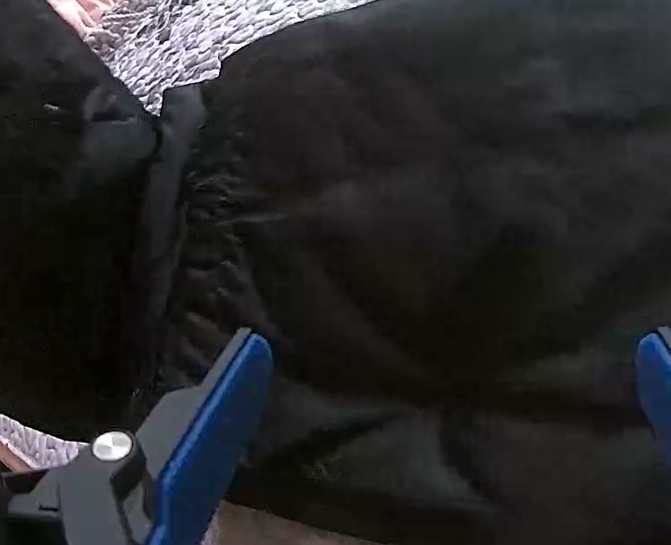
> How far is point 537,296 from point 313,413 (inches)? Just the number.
4.1
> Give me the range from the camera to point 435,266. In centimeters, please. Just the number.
19.5
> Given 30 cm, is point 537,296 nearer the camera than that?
yes
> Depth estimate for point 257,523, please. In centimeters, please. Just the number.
25.5
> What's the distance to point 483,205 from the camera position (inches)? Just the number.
7.4
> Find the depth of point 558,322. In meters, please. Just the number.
0.167
